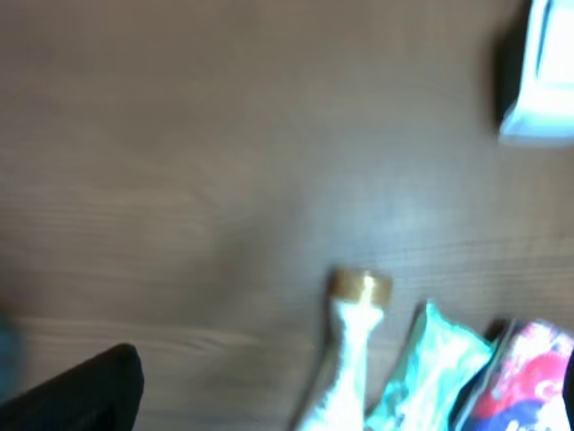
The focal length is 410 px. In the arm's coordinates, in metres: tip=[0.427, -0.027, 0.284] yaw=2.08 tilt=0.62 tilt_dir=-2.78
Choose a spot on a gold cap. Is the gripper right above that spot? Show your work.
Gold cap: at (359, 286)
Going straight down, the gripper lands at: (311, 307)
Error right in the picture ≈ 0.041 m
Error up in the picture ≈ 0.021 m
Picture right, in the arm's axes = (cos(yaw), sin(yaw)) = (cos(2.08), sin(2.08)) = (-0.487, 0.873)
Picture up, in the arm's axes = (-sin(yaw), cos(yaw)) = (-0.873, -0.487)
Move = error right * picture right + error up * picture up = 0.041 * (-0.487, 0.873) + 0.021 * (-0.873, -0.487) = (-0.038, 0.026) m
Goal = tip + move = (0.427, -0.027) + (-0.038, 0.026) = (0.389, -0.001) m
Length of the move = sqrt((-0.038)^2 + 0.026^2) = 0.046 m
Lined up (within 0.02 m)? 0.046 >= 0.02, so no
